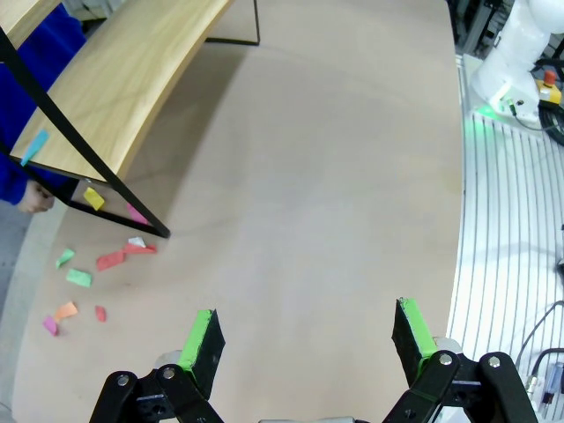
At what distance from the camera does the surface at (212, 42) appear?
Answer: The surface at (212, 42) has a depth from the camera of 569 millimeters.
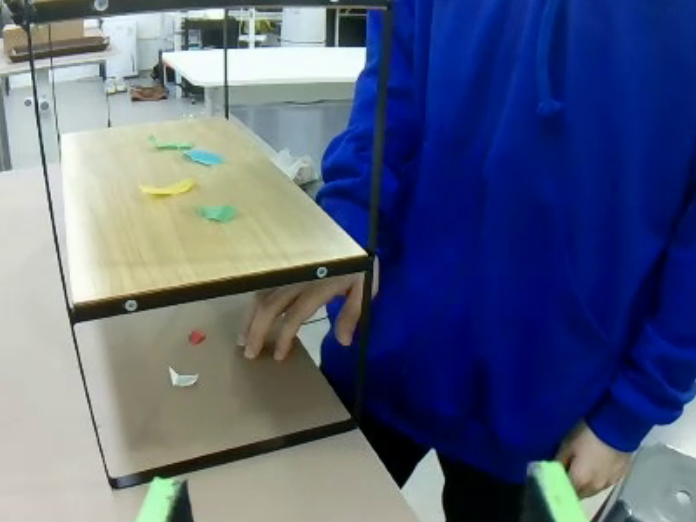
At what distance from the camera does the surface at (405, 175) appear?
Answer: The surface at (405, 175) has a depth from the camera of 600 millimeters.
